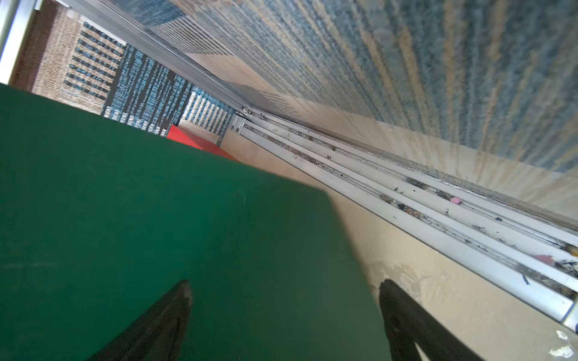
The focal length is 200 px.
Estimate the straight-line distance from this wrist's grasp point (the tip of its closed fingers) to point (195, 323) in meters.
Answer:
0.072

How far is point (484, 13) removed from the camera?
2.54 inches

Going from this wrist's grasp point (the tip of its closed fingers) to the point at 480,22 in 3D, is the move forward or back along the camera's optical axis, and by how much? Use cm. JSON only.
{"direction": "back", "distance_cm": 2.8}

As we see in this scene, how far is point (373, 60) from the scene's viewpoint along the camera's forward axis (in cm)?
11.6

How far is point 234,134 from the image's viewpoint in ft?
1.778

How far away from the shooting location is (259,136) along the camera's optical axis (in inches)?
19.71

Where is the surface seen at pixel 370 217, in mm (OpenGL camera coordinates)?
(117, -50, -282)

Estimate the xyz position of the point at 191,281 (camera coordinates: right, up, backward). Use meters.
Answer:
(-0.065, -0.066, -0.140)

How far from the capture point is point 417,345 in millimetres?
75

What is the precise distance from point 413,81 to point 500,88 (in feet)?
0.122

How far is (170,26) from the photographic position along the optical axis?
0.887 feet

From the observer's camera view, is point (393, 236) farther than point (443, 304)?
Yes

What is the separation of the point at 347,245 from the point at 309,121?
8.72 inches

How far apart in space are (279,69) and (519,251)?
30.4 cm

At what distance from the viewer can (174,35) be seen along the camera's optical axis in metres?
0.299

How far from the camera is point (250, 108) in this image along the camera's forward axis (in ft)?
1.919

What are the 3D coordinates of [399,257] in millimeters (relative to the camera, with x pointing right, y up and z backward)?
(141, -90, -250)

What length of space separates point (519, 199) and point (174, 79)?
2.028 ft

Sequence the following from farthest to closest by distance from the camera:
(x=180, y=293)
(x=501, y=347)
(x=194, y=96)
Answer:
(x=194, y=96)
(x=501, y=347)
(x=180, y=293)

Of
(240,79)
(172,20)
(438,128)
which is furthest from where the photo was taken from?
(240,79)

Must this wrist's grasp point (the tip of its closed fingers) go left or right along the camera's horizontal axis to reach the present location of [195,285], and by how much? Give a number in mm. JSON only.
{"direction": "left", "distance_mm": 63}

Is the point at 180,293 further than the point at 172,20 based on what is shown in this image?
No

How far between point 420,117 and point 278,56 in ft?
0.412

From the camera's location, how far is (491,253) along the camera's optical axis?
0.218m

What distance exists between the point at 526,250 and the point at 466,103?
0.213 meters

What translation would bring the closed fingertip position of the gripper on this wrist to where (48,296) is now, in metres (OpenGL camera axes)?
(-0.114, -0.002, -0.002)

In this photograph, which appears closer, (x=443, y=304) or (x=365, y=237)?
(x=443, y=304)
